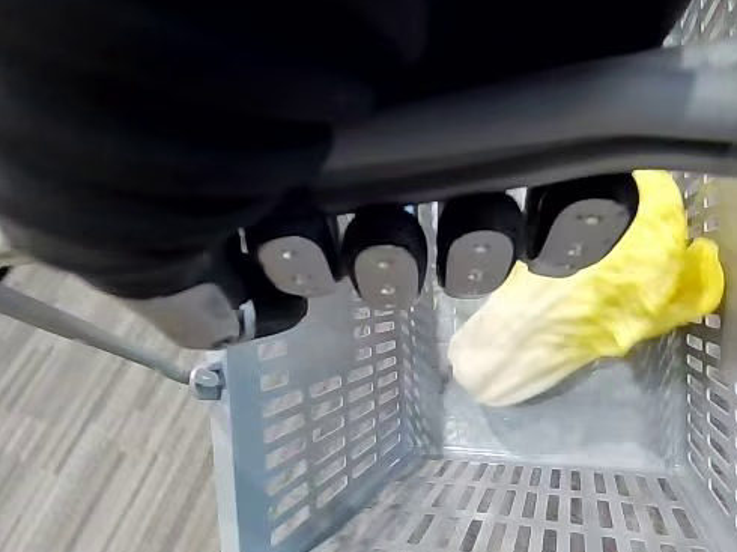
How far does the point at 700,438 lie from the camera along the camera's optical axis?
268mm

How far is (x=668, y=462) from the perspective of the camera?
0.304 metres

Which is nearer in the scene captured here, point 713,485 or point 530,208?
point 530,208

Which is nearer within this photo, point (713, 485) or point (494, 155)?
point (494, 155)

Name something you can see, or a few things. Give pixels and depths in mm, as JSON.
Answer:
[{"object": "basket handle", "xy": [636, 106], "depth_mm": 58}]

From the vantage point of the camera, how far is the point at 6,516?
88.7cm

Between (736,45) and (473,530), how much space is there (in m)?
0.280

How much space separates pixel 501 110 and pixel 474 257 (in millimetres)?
29

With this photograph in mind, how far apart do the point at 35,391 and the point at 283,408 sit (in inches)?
44.50

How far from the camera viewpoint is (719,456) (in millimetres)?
238

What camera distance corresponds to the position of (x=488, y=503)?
285 millimetres

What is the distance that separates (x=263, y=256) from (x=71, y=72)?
0.140ft

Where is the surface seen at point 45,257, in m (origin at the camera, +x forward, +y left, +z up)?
(0.070, 0.048, 0.003)

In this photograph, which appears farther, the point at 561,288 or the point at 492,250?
the point at 561,288

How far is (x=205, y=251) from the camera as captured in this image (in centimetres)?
7.5

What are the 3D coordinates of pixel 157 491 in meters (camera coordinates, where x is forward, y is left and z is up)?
(0.784, 0.373, -0.381)

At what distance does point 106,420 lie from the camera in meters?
0.932

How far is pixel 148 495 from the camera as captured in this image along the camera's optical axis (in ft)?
2.576
